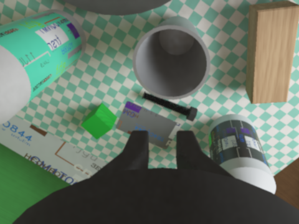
Query: How far does the camera sit from the bolt at pixel [172, 106] in cm? Return JSON.
Result: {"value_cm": 32.6}
Query: How far would I have to move to get from the block at pixel [271, 50] to the card at pixel [148, 122] in a straight line in cm? Return JSON.
Result: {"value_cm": 18.7}
Query: The surface at [62, 57] and the bottle at pixel [16, 64]: distance in cm? Return JSON.
Result: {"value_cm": 6.5}
Query: I'd like to know which is nearer the camera: the bottle at pixel [16, 64] or the surface at [245, 41]. Return JSON.
Result: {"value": "bottle at pixel [16, 64]"}
